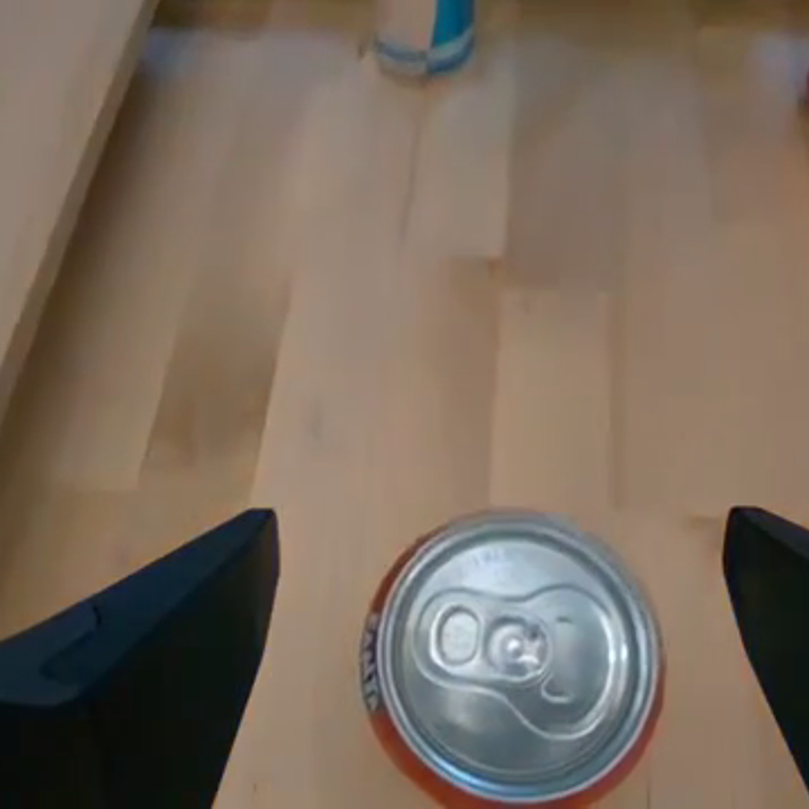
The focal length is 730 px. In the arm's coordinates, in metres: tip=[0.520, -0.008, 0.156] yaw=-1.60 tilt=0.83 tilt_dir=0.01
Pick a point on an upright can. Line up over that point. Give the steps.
Upright can: pixel (511, 659)
Where the gripper would land: (483, 601)
Gap right in the image ≈ 0.004 m
Gap up in the image ≈ -0.011 m
Image right, in the arm's axes = (cos(yaw), sin(yaw)) = (cos(-1.60), sin(-1.60)) = (-0.029, -1.000)
Image up, in the arm's axes = (-sin(yaw), cos(yaw)) = (1.000, -0.029)
Move = gap right × image right + gap up × image up = 0.004 × (-0.029, -1.000) + (-0.011) × (1.000, -0.029) = (-0.011, -0.004) m
Goal = tip + move = (0.520, -0.008) + (-0.011, -0.004) = (0.509, -0.012) m
Length of the move = √((-0.011)² + (-0.004)²) = 0.012 m
Lined up already (within 0.02 m)? 0.012 < 0.02, so yes
